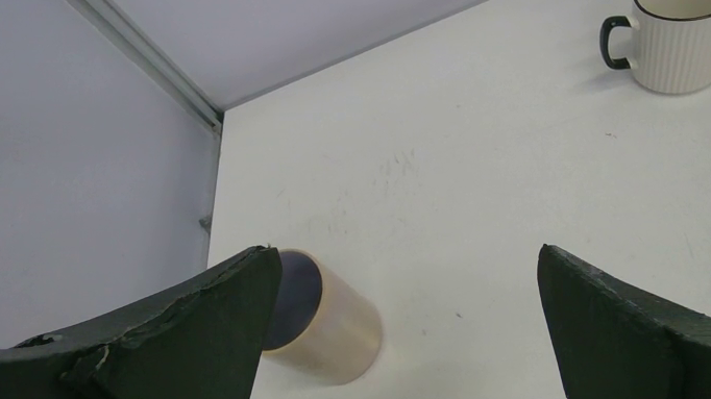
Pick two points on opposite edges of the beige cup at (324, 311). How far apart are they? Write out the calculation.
True size ~ 8.1 cm
Opposite edges: (301, 370), (338, 277)
Size in the image = sqrt((338 - 301)**2 + (370 - 277)**2) = 100 px
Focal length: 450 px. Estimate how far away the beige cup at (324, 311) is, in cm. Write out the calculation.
Depth = focal length * true size / size in the image = 450 * 8.1 / 100 = 36.5 cm
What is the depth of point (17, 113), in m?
0.466
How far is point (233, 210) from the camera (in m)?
0.619
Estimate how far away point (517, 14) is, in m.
0.617
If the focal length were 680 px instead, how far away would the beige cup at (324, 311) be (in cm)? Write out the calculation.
Depth = focal length * true size / size in the image = 680 * 8.1 / 100 = 55.1 cm
